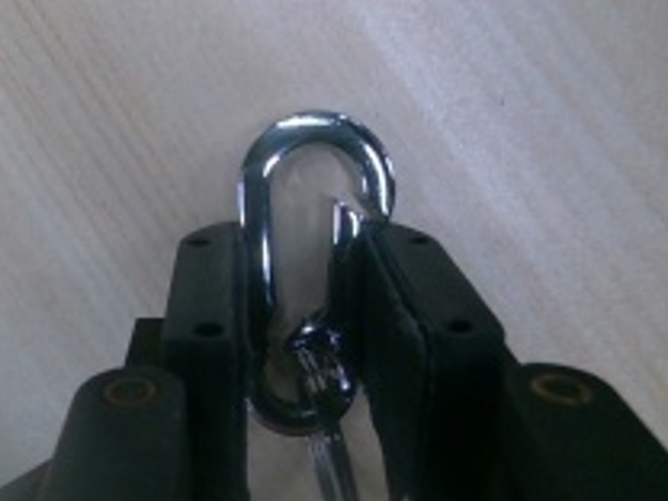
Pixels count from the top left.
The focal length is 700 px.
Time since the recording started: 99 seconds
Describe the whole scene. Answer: A dark gripper reaches in from the bottom of the photo, with a shiny metal carabiner-style clip between its jaws. Something thin and shiny is attached to the lower end of the clip. Behind them is a pale surface with a wood-like grain.
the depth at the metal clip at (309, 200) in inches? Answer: 3.6 inches
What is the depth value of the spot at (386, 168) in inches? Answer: 4.3 inches
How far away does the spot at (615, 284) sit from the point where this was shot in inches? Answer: 4.6 inches
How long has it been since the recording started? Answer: It has been 99 seconds since the recording started.
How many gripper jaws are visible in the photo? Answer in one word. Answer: Two
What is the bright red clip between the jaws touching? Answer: The clip between the jaws is shiny silver metal rather than bright red, and it touches the dark gripper jaws.
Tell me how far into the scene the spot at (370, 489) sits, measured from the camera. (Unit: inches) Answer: 4.7 inches
